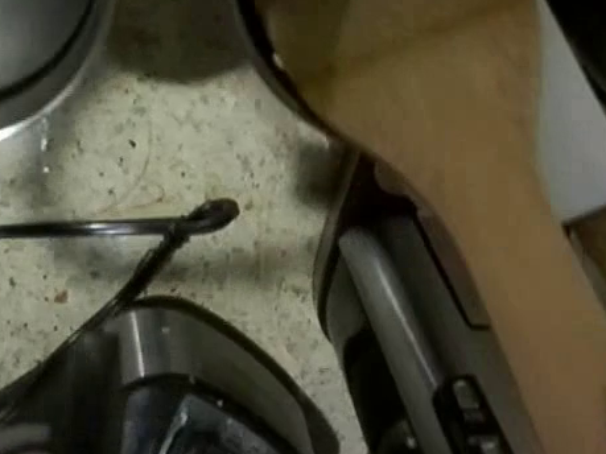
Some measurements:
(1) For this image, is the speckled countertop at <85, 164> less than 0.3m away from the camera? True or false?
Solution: False
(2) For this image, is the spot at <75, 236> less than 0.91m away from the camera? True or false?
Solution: True
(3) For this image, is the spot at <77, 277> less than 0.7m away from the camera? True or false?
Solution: True
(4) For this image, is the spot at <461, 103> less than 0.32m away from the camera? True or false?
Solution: True
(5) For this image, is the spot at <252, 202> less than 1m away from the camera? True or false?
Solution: True
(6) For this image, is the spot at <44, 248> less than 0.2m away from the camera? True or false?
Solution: False
